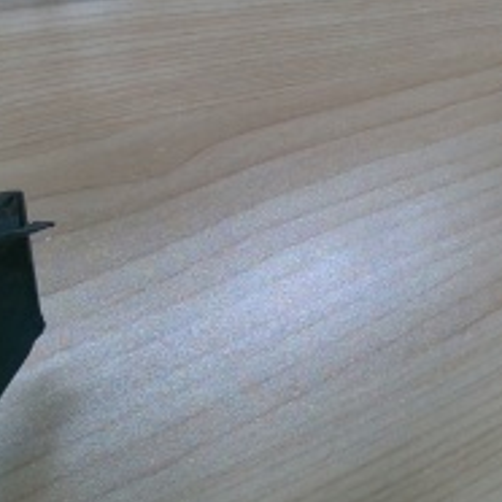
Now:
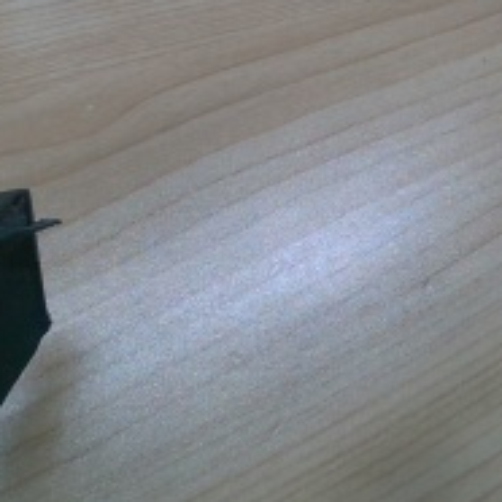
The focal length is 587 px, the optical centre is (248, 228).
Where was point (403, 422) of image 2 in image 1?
[444, 459]
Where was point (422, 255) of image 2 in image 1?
[461, 303]
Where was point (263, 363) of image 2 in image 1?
[318, 396]
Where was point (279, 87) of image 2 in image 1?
[332, 140]
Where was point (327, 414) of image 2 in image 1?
[376, 447]
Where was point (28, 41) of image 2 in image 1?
[106, 85]
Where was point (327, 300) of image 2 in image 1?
[376, 341]
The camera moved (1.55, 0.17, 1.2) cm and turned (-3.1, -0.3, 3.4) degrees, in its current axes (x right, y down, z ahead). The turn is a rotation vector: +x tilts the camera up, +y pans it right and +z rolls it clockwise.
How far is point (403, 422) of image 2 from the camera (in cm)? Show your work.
Same point in image 1: (444, 459)
Lens distortion: small
With the camera's turn undone = (444, 459) rotated by (3.1, 0.3, -3.4) degrees = (456, 412)
Shift in x = 456 - 403 = 53 px
Pixels from centre = 456 - 248 = 208 px
Depth = (focal length * move right - pixels from centre * move ahead) / shift = (587 * 1.55 - 208 * 1.2) / 53 = (909.85 - 249.6) / 53 = 660.25 / 53 = 12.5 cm
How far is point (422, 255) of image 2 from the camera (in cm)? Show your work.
Same point in image 1: (461, 303)
Lens distortion: small
With the camera's turn undone = (461, 303) rotated by (3.1, 0.3, -3.4) degrees = (467, 258)
Shift in x = 467 - 422 = 45 px
Pixels from centre = 467 - 248 = 219 px
Depth = (focal length * move right - pixels from centre * move ahead) / shift = (587 * 1.55 - 219 * 1.2) / 45 = (909.85 - 262.8) / 45 = 647.05 / 45 = 14.4 cm
